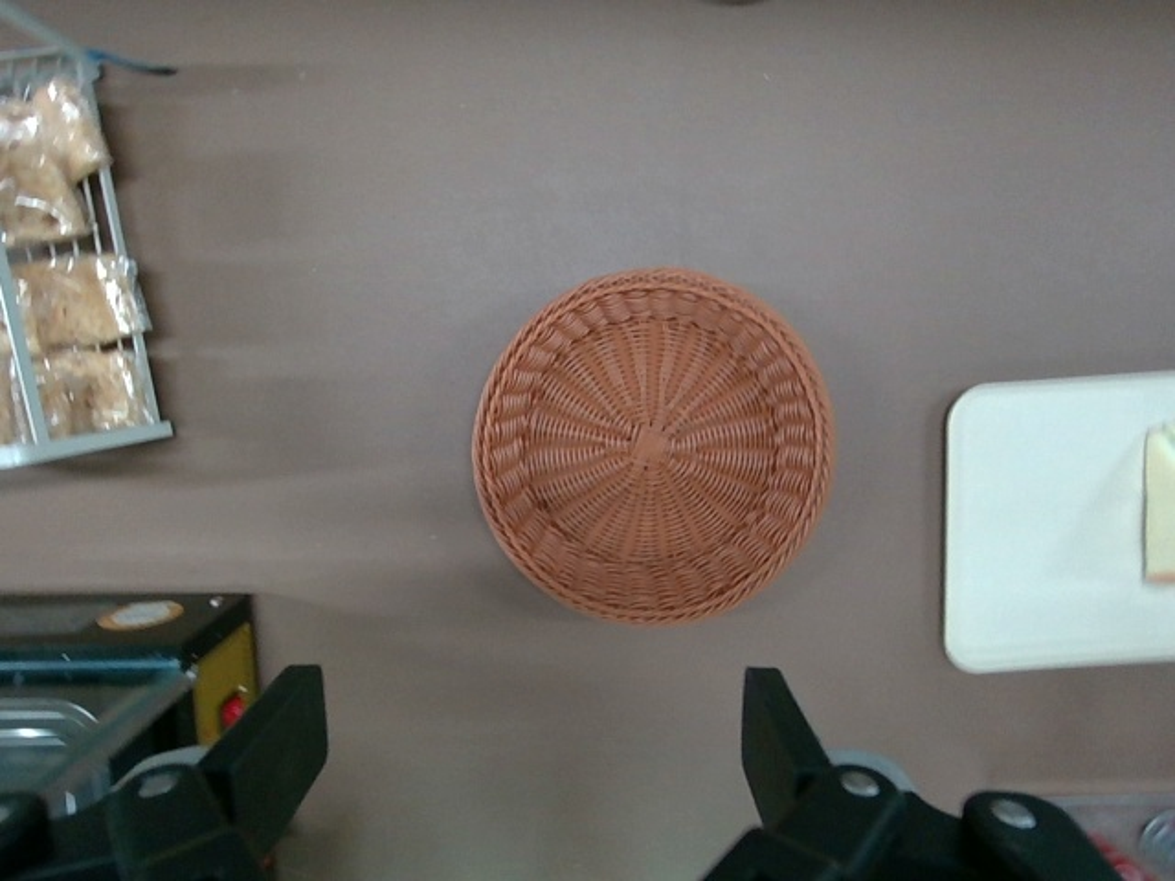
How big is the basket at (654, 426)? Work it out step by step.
Actual size ~ 29.0 cm
Opposite edges: (474, 446), (832, 446)
Size in pixels = 832 - 474 = 358 px
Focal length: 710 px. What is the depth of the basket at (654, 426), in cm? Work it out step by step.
Depth = focal length * actual size / size in pixels = 710 * 29.0 / 358 = 57.5 cm
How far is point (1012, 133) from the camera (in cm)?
59.9
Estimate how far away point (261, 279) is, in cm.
61.1
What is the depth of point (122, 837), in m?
0.094
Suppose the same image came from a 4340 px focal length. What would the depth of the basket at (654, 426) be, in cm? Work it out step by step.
Depth = focal length * actual size / size in pixels = 4340 * 29.0 / 358 = 351.6 cm
